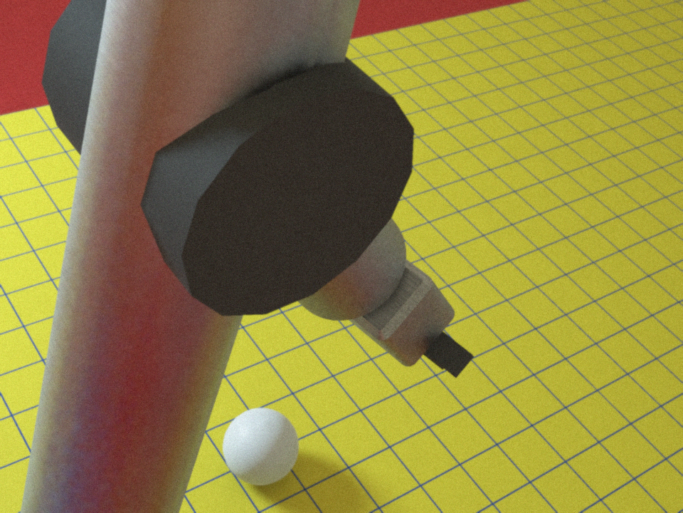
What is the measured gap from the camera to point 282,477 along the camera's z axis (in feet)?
2.915

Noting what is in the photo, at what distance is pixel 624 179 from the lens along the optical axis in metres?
1.386

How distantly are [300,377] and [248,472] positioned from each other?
16.6cm

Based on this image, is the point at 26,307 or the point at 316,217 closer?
the point at 316,217

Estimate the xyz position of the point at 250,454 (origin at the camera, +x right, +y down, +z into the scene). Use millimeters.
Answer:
(-83, 181, 866)

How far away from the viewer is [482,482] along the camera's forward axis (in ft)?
3.138

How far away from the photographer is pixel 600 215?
131.4 cm

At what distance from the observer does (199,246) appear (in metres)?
0.333

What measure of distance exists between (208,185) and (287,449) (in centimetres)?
59.7

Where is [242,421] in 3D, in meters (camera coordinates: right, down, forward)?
(-0.092, 0.154, 0.883)

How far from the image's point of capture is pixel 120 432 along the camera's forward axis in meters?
0.416

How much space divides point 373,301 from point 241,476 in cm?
44.9

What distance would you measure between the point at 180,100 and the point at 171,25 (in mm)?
26

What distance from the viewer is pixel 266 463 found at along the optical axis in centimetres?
86.8

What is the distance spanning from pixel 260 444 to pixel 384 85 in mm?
754

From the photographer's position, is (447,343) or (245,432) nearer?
(447,343)

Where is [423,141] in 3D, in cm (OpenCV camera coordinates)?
(11.9, -16.7, 137.4)

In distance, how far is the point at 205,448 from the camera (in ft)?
3.059

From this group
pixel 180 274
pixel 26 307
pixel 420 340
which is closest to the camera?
pixel 180 274

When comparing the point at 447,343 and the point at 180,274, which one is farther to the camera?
the point at 447,343

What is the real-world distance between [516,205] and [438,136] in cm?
17.1

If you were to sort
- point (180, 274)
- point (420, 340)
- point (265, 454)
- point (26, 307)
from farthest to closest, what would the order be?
point (26, 307) → point (265, 454) → point (420, 340) → point (180, 274)

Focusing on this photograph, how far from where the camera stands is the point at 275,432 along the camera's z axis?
2.869 feet
